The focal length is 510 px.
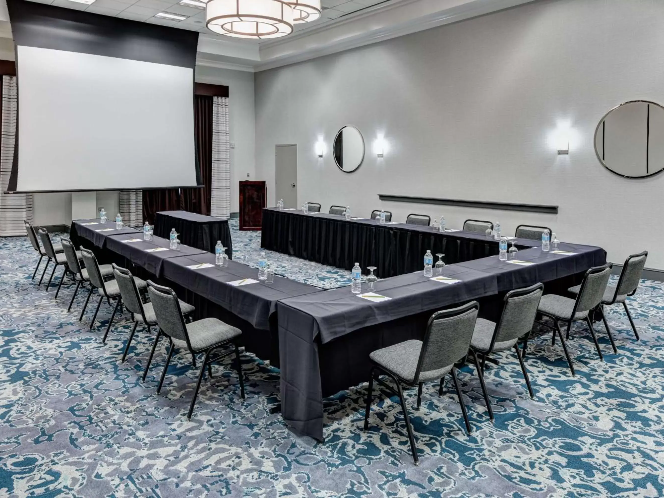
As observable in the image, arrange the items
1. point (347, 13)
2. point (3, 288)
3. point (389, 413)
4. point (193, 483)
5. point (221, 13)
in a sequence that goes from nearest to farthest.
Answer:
point (193, 483) → point (389, 413) → point (221, 13) → point (3, 288) → point (347, 13)

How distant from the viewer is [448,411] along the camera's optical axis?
336 cm

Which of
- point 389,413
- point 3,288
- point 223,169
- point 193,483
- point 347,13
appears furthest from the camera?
point 223,169

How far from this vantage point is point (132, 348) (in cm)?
449

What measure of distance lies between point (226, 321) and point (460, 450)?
7.13 feet

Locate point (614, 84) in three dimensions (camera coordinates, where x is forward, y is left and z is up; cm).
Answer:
(701, -383, 223)

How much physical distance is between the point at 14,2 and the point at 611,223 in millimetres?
10311

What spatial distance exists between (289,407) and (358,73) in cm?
891

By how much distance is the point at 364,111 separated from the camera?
419 inches

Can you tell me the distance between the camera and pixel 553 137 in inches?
302

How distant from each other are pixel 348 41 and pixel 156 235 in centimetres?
538

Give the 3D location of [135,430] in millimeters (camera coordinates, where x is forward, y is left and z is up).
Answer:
(3107, 1194, -1098)

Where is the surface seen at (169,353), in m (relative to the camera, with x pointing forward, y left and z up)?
(3.79, 1.20, -0.77)

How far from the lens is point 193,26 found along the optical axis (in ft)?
34.8

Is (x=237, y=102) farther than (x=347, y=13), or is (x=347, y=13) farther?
(x=237, y=102)

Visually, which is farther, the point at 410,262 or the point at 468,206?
the point at 468,206

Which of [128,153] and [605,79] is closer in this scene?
[605,79]

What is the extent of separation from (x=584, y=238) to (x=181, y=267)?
5.83m

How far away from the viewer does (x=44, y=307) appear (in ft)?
18.8

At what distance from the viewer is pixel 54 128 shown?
32.0ft

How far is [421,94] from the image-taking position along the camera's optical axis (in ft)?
31.0

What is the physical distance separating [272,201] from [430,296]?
10.3 meters

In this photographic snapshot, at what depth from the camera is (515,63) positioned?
8.01 meters
